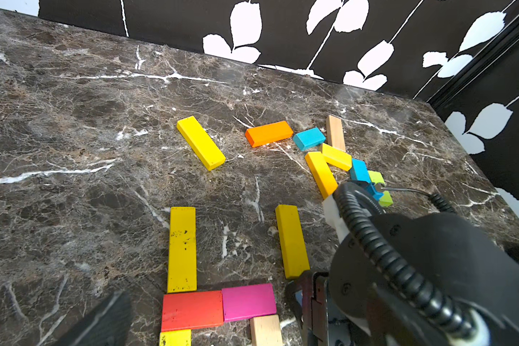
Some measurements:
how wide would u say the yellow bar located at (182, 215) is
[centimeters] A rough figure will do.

Something like 3 cm.

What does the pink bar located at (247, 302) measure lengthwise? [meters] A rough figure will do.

It's 0.06 m long.

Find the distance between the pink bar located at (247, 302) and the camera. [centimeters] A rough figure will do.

I'd say 26 cm.

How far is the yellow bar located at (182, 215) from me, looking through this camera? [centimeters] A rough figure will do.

About 29 cm.

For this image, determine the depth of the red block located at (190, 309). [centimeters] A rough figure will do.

It's about 24 cm away.

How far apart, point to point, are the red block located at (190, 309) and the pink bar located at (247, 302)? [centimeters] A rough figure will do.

My estimate is 6 cm.

